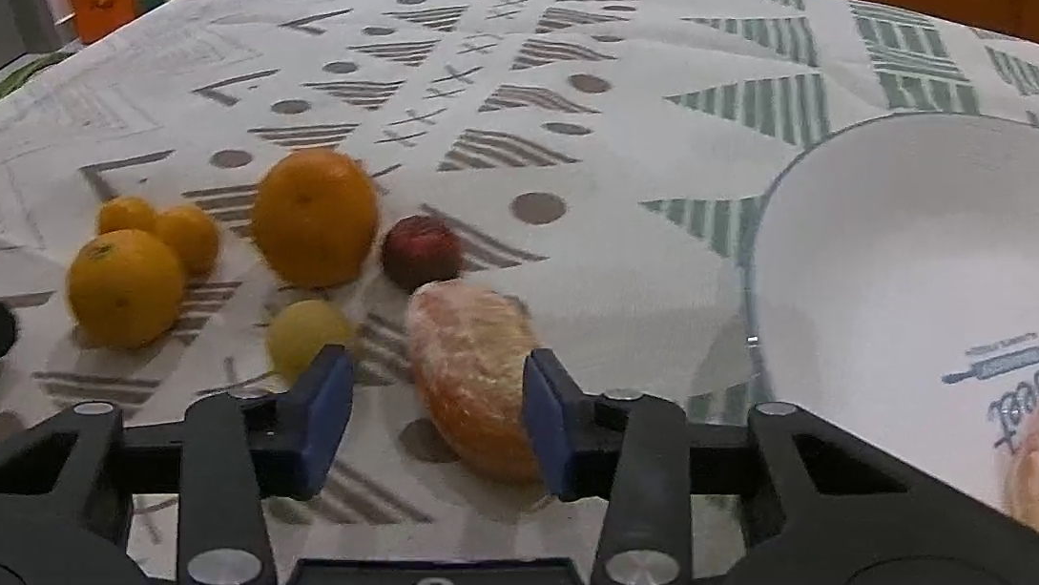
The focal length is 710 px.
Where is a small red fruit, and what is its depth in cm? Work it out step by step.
Location: (423, 248)
Edges: (382, 262), (457, 239)
Span in the image = √((457 - 382)² + (262 - 239)²) = 78 px
Physical span ≈ 2.4 cm
Depth = focal length · physical span / span in the image = 710 · 2.4 / 78 = 21.8 cm
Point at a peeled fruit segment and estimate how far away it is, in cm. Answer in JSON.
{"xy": [470, 339], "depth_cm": 17.1}
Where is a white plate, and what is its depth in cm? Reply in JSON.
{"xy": [926, 266], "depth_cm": 18.8}
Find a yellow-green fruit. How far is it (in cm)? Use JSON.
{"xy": [306, 326], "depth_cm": 18.5}
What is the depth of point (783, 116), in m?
0.273
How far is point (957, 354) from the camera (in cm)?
16.3
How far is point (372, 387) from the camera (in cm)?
19.2
